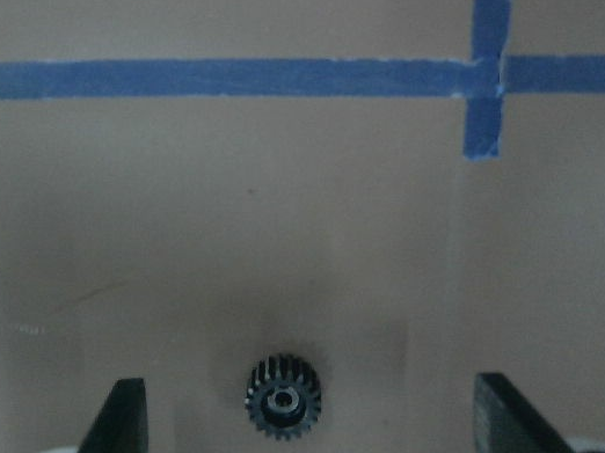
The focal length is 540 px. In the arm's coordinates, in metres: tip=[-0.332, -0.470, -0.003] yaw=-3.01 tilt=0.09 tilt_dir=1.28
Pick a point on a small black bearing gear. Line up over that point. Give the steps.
Small black bearing gear: pixel (282, 399)
Going straight down, the gripper lands at: (305, 387)
Error right in the image ≈ -0.007 m
Error up in the image ≈ -0.002 m
Image right, in the arm's axes = (cos(yaw), sin(yaw)) = (cos(-3.01), sin(-3.01)) = (-0.991, -0.131)
Image up, in the arm's axes = (-sin(yaw), cos(yaw)) = (0.131, -0.991)
Move = error right × image right + error up × image up = -0.007 × (-0.991, -0.131) + (-0.002) × (0.131, -0.991) = (0.007, 0.003) m
Goal = tip + move = (-0.332, -0.470) + (0.007, 0.003) = (-0.325, -0.467) m
Length of the move = √(0.007² + 0.003²) = 0.008 m
Lined up before moving (within 0.02 m)? 0.008 < 0.02, so yes
